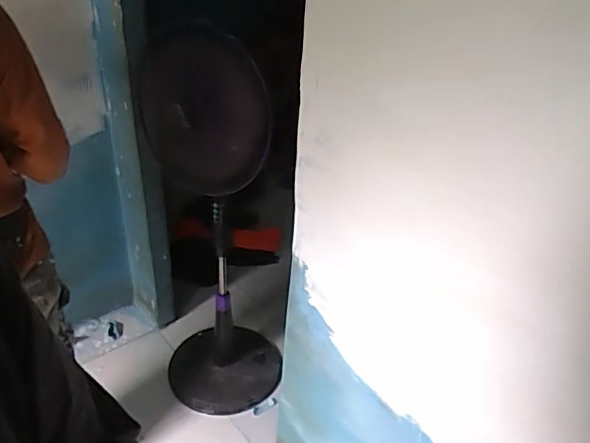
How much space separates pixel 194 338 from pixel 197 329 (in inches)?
1.47

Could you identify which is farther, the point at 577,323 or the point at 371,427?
the point at 371,427

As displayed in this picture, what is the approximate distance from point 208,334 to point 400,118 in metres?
1.477

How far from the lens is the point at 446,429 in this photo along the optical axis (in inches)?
38.22

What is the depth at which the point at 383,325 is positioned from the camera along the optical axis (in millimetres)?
1050

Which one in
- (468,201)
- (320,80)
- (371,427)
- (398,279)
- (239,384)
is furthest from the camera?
(239,384)

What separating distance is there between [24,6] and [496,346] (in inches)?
57.59

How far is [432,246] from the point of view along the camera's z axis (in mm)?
909

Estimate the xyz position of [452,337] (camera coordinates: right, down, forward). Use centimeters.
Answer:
(27.4, 20.2, 92.7)

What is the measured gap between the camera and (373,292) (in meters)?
1.045

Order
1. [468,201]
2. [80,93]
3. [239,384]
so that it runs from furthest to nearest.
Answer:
1. [239,384]
2. [80,93]
3. [468,201]

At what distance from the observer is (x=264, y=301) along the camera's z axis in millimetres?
2184

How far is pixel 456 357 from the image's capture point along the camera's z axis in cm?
92.7

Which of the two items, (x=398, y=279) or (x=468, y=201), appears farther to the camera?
(x=398, y=279)

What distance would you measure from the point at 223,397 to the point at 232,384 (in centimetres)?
6.1

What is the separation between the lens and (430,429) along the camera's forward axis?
100.4 centimetres

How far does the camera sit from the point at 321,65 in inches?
34.30

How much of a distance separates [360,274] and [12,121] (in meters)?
0.686

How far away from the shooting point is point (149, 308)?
2052 mm

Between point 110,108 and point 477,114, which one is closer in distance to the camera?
point 477,114

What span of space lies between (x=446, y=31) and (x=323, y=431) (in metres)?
1.002

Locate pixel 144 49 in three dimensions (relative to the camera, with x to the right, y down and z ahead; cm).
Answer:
(-43.6, -49.7, 153.8)

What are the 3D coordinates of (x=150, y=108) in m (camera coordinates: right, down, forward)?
(-0.446, -0.347, 1.644)
